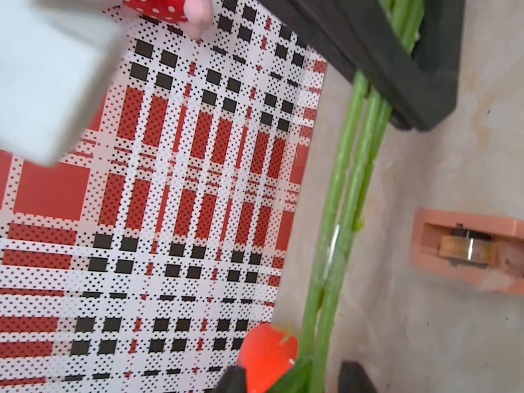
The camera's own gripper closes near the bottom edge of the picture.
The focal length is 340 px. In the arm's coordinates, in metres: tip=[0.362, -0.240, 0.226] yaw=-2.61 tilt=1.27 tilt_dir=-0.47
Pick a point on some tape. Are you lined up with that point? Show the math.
Tape: at (520, 265)
Spot straight below the gripper: (300, 381)
Error right in the picture ~ -0.020 m, ignoring height (the point only appears right of the landing spot because of the viewpoint)
Error up in the picture ~ 0.061 m
Picture right, in the arm's axes = (cos(yaw), sin(yaw)) = (cos(-2.61), sin(-2.61)) = (-0.862, -0.507)
Picture up, in the arm's axes = (-sin(yaw), cos(yaw)) = (0.507, -0.862)
Move = error right * picture right + error up * picture up = -0.020 * (-0.862, -0.507) + 0.061 * (0.507, -0.862) = (0.048, -0.042) m
Target = tip + move = (0.362, -0.240) + (0.048, -0.042) = (0.410, -0.282) m
Length of the move = sqrt(0.048**2 + (-0.042)**2) = 0.064 m
Lined up (within 0.02 m)? 0.064 >= 0.02, so no
